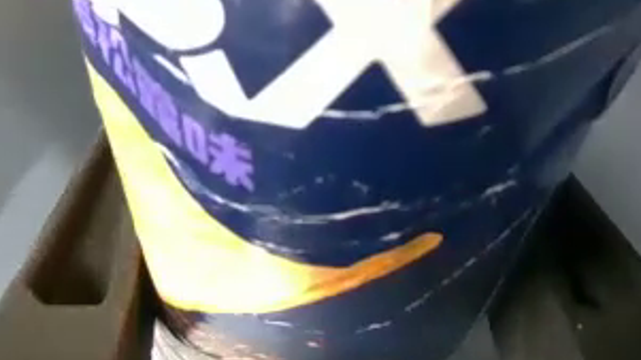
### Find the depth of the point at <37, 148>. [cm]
22.4 centimeters

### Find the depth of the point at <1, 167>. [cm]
22.0 centimeters

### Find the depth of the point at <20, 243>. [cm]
20.5 centimeters

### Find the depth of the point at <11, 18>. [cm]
25.4 centimeters

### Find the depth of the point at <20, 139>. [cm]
22.6 centimeters

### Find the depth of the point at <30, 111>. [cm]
23.2 centimeters

